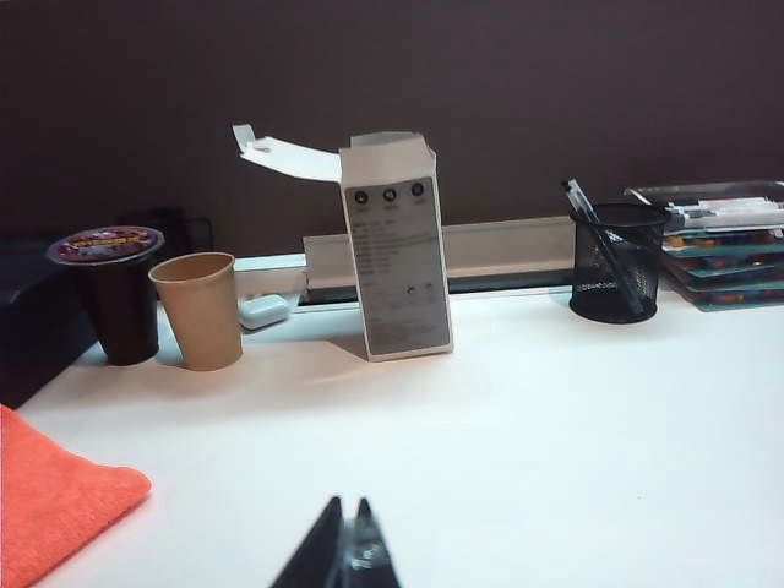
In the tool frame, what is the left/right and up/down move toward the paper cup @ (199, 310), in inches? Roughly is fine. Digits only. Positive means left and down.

(7, 7)

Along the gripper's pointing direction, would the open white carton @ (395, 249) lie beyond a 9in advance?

yes

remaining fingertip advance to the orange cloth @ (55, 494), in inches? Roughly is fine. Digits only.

7

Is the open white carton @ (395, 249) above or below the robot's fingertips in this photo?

above

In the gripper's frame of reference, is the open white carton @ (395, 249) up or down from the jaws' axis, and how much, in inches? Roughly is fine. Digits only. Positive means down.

4

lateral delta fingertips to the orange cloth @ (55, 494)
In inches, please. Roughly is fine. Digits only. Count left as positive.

8

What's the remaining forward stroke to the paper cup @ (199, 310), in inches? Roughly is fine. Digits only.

14

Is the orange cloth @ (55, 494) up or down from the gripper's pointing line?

down

